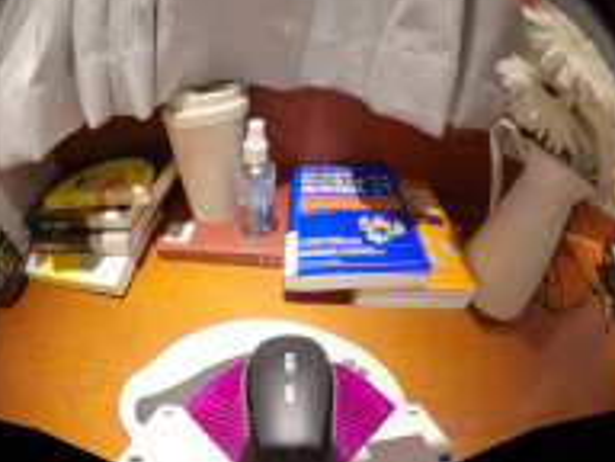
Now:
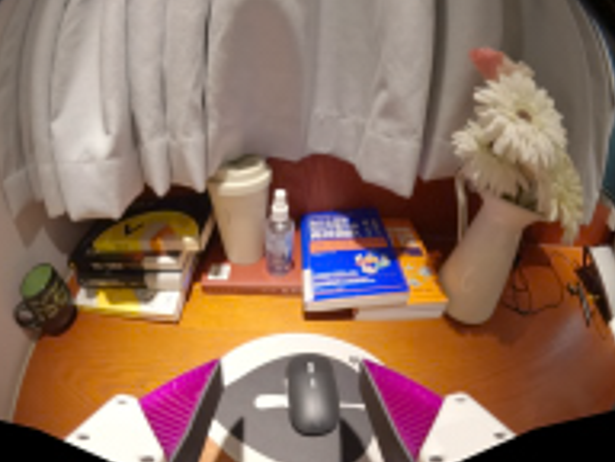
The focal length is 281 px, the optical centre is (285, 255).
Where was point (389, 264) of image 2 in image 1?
[404, 232]
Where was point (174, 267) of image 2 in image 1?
[120, 225]
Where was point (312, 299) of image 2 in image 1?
[296, 274]
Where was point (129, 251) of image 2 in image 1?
[78, 207]
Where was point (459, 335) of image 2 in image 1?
[486, 333]
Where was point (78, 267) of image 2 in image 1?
[30, 230]
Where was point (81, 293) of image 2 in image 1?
[32, 259]
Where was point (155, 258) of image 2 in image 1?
[101, 214]
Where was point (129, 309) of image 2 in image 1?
[72, 278]
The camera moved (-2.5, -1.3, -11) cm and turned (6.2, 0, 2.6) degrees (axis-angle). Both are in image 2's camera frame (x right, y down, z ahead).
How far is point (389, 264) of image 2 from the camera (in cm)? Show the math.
Same point in image 1: (404, 232)
Lens distortion: too large to triangulate
Depth ~ 40.1 cm
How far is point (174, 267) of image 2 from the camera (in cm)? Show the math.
Same point in image 1: (120, 225)
Lens distortion: too large to triangulate
Depth ~ 39.0 cm
